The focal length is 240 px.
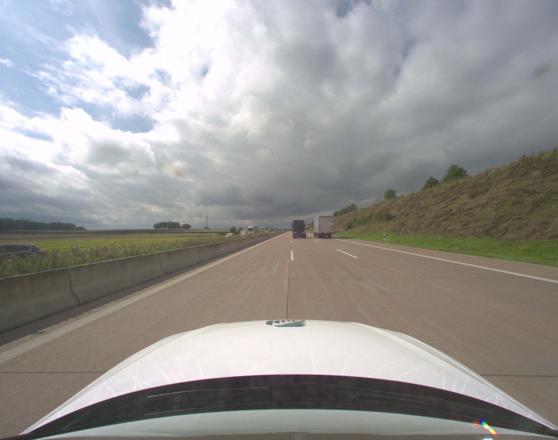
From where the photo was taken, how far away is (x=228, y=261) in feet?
39.7

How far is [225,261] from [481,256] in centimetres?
1351

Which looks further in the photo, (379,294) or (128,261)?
(128,261)

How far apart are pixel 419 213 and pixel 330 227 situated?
13.5m

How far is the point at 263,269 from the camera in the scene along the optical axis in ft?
30.5

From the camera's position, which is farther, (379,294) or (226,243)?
(226,243)

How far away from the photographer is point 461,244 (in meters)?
19.0

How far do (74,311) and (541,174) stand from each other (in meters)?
33.1

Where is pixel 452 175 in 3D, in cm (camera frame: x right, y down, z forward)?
(3400, -852, 4705)

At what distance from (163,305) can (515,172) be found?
118 ft

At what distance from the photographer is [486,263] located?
990cm

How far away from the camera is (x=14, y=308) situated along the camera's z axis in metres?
4.07

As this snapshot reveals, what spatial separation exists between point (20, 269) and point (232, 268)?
19.9 ft

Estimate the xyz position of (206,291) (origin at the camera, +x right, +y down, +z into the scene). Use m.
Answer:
(-1.82, 1.79, 6.04)

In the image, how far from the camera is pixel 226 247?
57.1 ft

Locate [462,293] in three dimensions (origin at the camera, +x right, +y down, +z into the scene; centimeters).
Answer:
(426, 169, 546)

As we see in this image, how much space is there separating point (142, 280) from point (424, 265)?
10306 millimetres

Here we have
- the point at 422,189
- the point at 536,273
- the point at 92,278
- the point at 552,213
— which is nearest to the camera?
the point at 92,278

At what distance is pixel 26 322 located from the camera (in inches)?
160

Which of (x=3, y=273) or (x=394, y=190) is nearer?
(x=3, y=273)

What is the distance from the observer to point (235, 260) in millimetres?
12351

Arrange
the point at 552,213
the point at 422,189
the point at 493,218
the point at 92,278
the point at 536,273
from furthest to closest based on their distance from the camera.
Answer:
the point at 422,189 → the point at 493,218 → the point at 552,213 → the point at 536,273 → the point at 92,278

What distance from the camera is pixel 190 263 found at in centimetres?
1076
